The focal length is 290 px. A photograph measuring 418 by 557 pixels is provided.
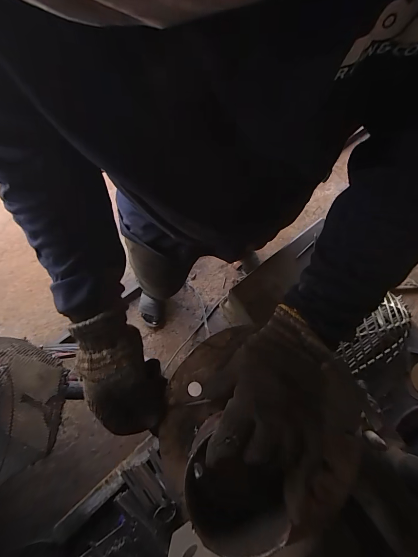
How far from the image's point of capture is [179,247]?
20.93 inches

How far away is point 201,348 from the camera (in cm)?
38.2

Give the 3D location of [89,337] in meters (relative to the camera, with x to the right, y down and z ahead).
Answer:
(-0.131, 0.065, 0.323)

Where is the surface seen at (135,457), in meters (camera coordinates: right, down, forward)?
(-0.268, 0.653, 1.075)

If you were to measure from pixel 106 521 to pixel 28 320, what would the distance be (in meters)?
0.819

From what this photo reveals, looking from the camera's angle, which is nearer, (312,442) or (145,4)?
(145,4)

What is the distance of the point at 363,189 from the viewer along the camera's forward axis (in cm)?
29.4

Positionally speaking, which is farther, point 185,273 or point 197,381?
point 185,273

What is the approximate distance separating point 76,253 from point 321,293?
26.0cm

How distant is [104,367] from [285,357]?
0.194m

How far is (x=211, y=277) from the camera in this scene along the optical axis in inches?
49.93

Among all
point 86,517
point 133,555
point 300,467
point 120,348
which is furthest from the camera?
point 86,517

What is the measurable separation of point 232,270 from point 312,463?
103.3 centimetres

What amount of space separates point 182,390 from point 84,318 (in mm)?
149

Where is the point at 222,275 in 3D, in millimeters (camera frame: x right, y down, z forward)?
(61, -13, 1280)

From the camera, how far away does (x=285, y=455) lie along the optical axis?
10.36 inches

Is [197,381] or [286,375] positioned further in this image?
[197,381]

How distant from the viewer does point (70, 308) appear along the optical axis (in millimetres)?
323

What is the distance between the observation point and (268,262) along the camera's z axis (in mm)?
748

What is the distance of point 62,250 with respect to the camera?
31.6 cm

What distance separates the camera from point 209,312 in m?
1.250

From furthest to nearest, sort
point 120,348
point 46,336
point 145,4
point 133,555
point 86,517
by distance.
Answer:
point 46,336 → point 86,517 → point 133,555 → point 120,348 → point 145,4

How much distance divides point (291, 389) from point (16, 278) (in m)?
1.400
